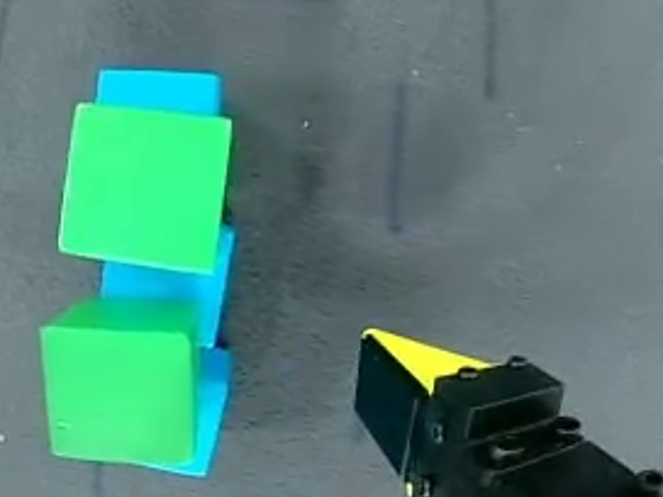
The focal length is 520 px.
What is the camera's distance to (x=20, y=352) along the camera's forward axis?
141 millimetres

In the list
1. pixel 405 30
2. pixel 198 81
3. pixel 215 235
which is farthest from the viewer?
pixel 405 30

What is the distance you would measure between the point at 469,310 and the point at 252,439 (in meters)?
0.08

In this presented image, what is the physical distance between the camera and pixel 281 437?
15.8cm

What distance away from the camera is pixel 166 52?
13.9 cm

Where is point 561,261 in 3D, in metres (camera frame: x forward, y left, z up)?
(0.169, -0.082, -0.008)

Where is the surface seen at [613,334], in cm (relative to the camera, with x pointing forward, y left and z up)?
(17.7, -11.1, -3.7)

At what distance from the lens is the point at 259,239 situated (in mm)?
150

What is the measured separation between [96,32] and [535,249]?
158 mm

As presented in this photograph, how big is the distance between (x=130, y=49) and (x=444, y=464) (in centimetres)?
13.6

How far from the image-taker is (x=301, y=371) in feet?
0.51

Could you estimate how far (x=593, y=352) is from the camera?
0.18 metres

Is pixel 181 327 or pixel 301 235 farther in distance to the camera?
pixel 301 235

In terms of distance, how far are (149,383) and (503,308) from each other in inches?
4.65

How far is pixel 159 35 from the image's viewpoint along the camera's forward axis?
0.452ft

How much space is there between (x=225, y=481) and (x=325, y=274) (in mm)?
76

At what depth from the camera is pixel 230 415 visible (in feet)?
0.51

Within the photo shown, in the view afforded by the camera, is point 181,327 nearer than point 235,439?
Yes

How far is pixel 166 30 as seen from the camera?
5.43 inches

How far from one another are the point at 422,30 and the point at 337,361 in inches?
4.16

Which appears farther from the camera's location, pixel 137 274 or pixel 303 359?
pixel 303 359

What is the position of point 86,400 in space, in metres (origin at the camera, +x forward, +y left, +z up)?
(0.089, 0.045, -0.031)

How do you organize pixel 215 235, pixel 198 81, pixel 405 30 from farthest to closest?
1. pixel 405 30
2. pixel 198 81
3. pixel 215 235
